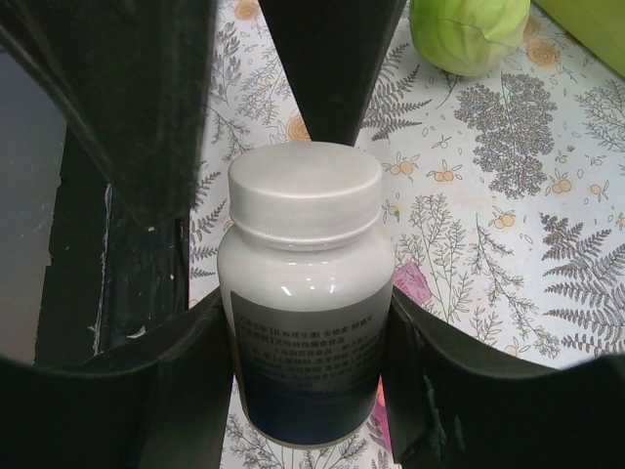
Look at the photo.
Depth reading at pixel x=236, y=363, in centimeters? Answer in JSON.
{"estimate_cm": 11.7}
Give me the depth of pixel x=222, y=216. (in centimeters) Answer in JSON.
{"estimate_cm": 33.9}
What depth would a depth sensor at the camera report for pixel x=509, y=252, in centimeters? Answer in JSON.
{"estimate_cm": 30.5}
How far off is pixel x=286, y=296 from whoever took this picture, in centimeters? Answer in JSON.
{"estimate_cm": 9.0}
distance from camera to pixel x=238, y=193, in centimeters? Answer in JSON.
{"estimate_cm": 8.8}
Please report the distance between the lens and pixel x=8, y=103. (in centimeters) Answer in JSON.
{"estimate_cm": 41.0}
